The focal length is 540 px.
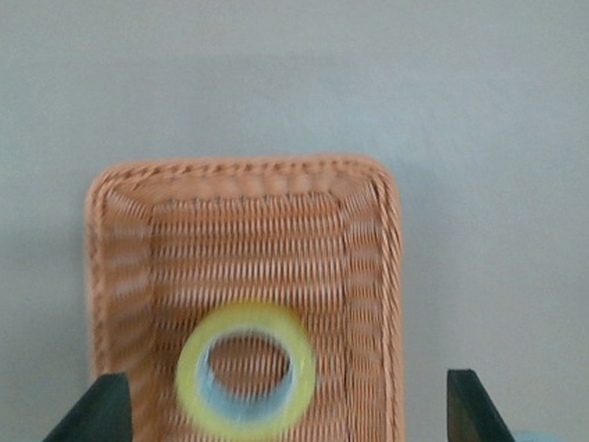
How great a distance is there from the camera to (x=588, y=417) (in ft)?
1.64

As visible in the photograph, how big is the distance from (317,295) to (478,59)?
26.0cm

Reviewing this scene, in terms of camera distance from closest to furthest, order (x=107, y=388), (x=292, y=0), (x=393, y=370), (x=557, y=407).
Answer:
1. (x=107, y=388)
2. (x=393, y=370)
3. (x=292, y=0)
4. (x=557, y=407)

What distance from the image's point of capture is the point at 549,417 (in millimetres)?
498

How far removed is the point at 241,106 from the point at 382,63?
133 mm

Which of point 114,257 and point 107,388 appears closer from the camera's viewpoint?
point 107,388

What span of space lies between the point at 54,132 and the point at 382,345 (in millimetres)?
334

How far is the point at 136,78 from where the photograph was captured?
0.47 meters

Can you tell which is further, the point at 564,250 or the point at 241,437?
the point at 564,250

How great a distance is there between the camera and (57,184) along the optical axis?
0.48 meters

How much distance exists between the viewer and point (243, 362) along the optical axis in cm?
49.0

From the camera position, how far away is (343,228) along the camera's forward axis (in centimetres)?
47.7

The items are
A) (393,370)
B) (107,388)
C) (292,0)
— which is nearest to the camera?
(107,388)

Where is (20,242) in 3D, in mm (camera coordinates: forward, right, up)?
(482, -239, -18)

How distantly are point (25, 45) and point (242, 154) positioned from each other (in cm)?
21.1

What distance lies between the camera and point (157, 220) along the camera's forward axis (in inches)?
18.80

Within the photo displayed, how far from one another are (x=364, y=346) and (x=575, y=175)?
0.25 meters

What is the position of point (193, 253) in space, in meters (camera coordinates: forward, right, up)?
(0.481, -0.088, -0.028)

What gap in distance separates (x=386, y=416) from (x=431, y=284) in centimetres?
12.0

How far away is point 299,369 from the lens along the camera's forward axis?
451 mm

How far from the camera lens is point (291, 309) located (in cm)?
48.8

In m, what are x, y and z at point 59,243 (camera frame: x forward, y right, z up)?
(0.482, -0.205, -0.019)
